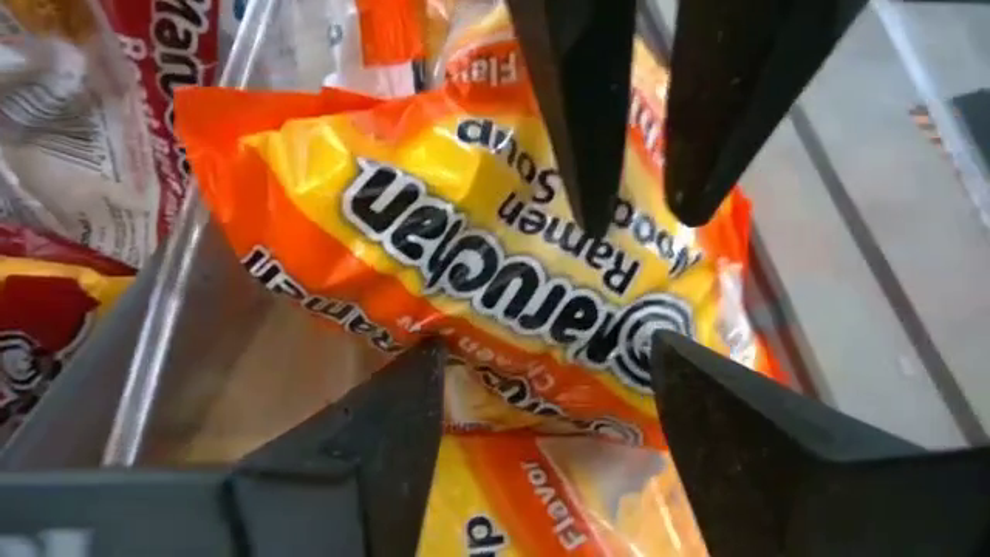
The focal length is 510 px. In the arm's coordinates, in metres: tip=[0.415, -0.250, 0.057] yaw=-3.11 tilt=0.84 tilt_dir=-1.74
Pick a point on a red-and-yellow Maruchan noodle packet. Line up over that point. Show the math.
Red-and-yellow Maruchan noodle packet: pixel (390, 206)
Going straight down, the gripper lands at: (540, 366)
Offset right in the picture ≈ -0.036 m
Offset up in the picture ≈ 0.023 m
Picture right, in the arm's axes = (cos(yaw), sin(yaw)) = (cos(-3.11), sin(-3.11)) = (-1.000, -0.032)
Picture up, in the arm's axes = (-sin(yaw), cos(yaw)) = (0.032, -1.000)
Move = offset right × picture right + offset up × picture up = -0.036 × (-1.000, -0.032) + 0.023 × (0.032, -1.000) = (0.037, -0.022) m
New position = tip + move = (0.415, -0.250) + (0.037, -0.022) = (0.452, -0.272) m
Length of the move = √(0.037² + (-0.022)²) = 0.043 m
Lined up to begin with (within 0.02 m)? 0.043 ≥ 0.02, so no
